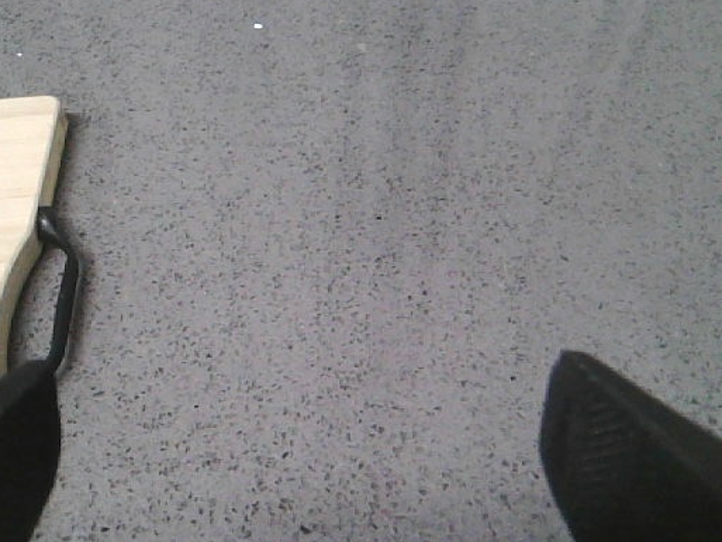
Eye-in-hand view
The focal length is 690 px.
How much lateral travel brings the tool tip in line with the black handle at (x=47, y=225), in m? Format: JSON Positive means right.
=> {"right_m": -0.124}
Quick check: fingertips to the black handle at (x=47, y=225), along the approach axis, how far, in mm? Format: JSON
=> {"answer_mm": 212}
